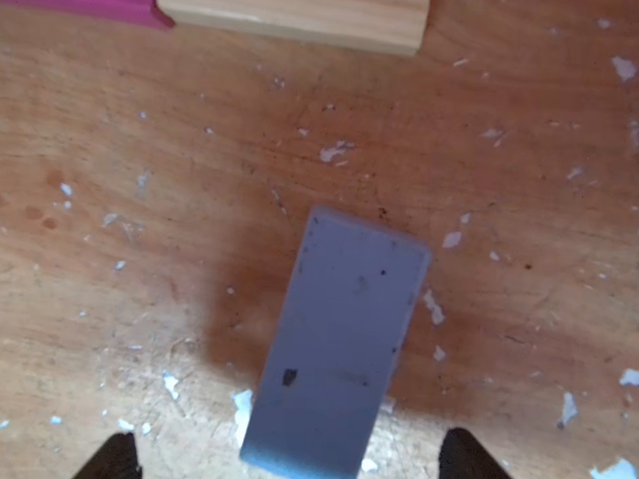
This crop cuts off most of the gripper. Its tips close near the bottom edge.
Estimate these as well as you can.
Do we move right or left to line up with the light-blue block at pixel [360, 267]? Right.
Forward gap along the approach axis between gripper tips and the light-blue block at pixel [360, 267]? 22 millimetres.
